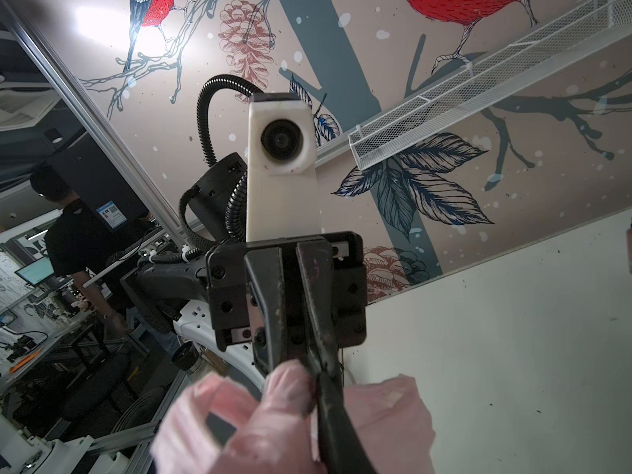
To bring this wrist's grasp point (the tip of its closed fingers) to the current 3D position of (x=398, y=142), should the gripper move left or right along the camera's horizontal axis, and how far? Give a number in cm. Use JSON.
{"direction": "right", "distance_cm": 15.4}

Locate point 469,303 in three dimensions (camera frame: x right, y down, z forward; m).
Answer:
(0.306, 0.125, 0.548)

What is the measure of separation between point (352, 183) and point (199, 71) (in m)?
0.400

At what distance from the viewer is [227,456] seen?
0.061 m

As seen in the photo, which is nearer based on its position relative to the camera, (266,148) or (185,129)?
(266,148)

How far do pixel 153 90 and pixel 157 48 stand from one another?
0.255 ft

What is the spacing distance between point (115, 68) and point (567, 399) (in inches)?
37.41

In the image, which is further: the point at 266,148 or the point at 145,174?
the point at 145,174

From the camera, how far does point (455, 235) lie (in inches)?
26.23

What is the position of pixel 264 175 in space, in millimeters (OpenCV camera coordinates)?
(-30, -33, 153)

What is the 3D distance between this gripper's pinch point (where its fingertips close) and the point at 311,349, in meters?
0.013

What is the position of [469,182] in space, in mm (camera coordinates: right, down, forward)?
(341, -115, 611)

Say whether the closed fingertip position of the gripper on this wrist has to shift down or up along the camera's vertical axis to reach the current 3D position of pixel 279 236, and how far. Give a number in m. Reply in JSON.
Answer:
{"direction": "up", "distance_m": 0.050}

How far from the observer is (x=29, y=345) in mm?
2490

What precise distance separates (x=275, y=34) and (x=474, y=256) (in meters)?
0.655

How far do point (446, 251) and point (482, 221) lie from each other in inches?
4.04

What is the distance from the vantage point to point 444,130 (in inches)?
22.38

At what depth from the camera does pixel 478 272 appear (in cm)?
59.9

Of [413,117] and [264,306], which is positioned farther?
[413,117]

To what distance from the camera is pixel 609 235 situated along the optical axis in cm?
51.9

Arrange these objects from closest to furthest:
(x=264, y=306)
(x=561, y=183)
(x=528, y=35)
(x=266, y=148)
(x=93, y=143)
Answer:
(x=264, y=306) < (x=266, y=148) < (x=528, y=35) < (x=561, y=183) < (x=93, y=143)

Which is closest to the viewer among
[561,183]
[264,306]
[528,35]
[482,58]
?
[264,306]

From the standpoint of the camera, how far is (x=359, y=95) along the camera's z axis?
54.9cm

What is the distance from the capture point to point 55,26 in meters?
0.521

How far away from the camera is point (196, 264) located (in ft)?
1.149

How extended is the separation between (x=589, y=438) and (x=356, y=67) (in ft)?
2.038

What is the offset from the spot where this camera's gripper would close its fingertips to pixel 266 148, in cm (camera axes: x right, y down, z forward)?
(-2.4, -9.5, 5.0)
